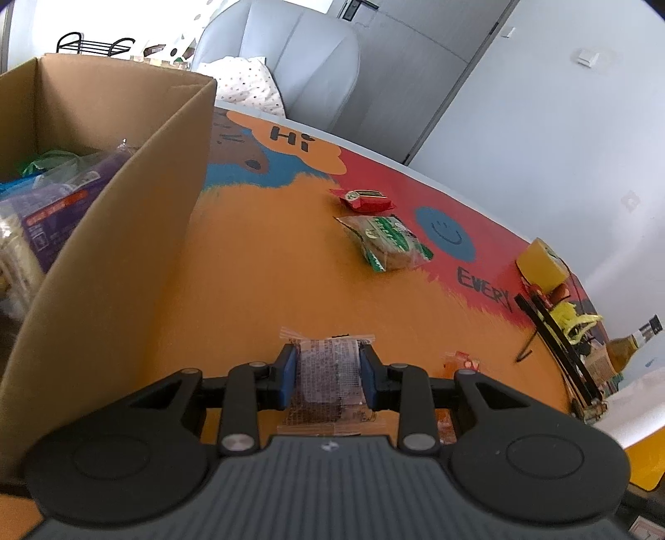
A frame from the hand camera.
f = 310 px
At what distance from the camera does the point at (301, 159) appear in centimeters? about 32.6 cm
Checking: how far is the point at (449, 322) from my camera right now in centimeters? about 25.7 cm
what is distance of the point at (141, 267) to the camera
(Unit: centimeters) about 10.7 cm
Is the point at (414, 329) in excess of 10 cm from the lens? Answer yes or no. yes
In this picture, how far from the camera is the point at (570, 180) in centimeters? about 72.0 cm
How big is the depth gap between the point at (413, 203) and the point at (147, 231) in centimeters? about 26.5 cm
